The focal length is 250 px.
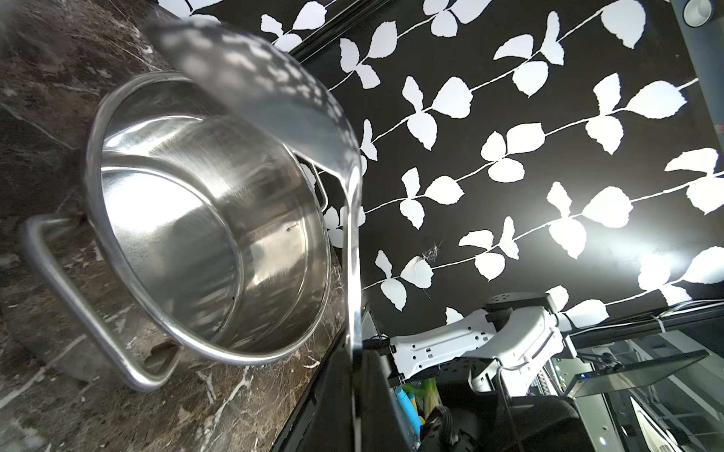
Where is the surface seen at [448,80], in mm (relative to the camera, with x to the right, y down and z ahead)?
(254, -355, 693)

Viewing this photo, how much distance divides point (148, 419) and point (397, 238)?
66.2cm

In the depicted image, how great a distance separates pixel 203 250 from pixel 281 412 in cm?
26.5

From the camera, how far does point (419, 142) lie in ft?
2.428

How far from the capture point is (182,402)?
0.286 metres

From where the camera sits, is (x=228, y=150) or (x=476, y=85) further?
(x=476, y=85)

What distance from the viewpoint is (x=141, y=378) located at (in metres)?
0.122

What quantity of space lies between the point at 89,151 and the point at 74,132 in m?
0.218

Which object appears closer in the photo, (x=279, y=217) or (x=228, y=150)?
(x=228, y=150)

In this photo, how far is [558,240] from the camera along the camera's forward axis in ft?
2.242

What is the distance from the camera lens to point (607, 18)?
58.4cm

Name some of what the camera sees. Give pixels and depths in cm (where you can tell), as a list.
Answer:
- spoon (351, 254)
- pot (196, 234): 37.0 cm

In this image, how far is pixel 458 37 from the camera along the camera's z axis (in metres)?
0.670

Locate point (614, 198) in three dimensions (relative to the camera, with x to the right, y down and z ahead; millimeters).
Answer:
(651, -48, 635)

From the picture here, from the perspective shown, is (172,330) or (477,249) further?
(477,249)

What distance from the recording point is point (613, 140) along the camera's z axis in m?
0.617

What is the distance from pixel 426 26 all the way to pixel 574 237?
0.661 m

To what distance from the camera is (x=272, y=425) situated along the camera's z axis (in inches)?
14.88
